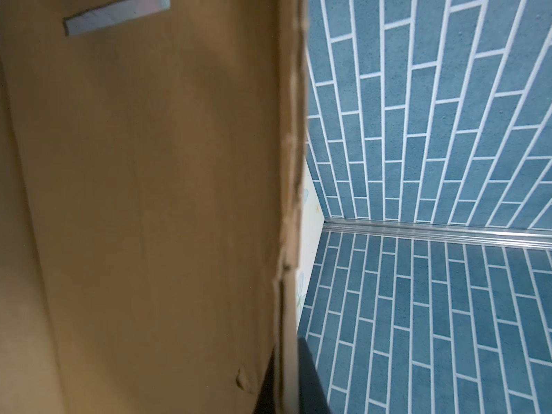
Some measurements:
> Judge whether point x=324, y=125 lies more than 100cm away from the camera. Reply YES or NO.
NO
> What's the camera depth reading for point x=504, y=96? Give it in cm. Number only.
36.2
> Point x=396, y=382 vs point x=448, y=233, which is nearer the lens?
point x=396, y=382
> Find the distance between point x=445, y=338 and the camera. Give it in cm. Number only.
50.1
> Please tell me the depth of point x=313, y=60 as seen from the camera. Give it in cm. Number only.
42.7
> Need depth of point x=412, y=61 from the camera. Give it in cm. Number only.
37.4
